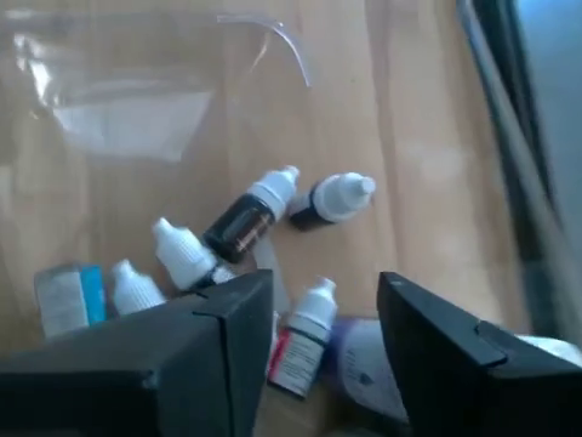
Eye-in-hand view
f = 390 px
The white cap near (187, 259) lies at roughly 13cm from the camera.
